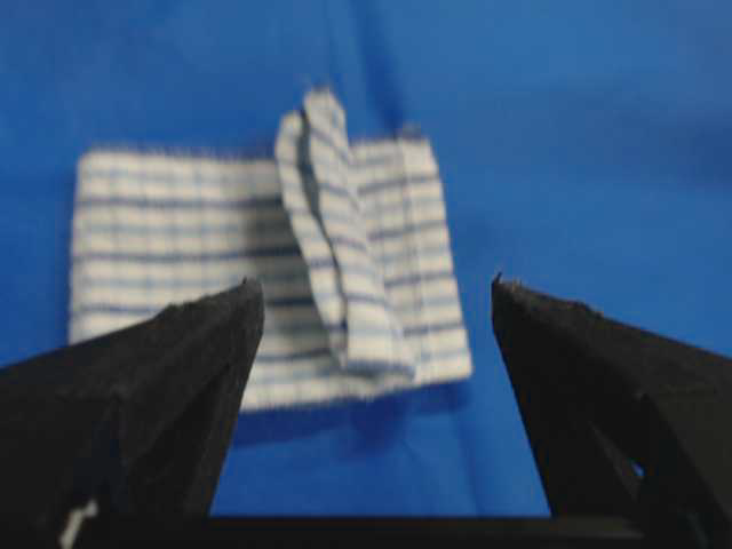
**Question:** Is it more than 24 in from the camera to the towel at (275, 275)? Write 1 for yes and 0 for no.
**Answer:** 0

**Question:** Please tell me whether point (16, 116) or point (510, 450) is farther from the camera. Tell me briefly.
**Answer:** Point (16, 116), by depth.

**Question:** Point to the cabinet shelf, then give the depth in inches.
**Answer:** No cabinet shelf in view, so I can't say.

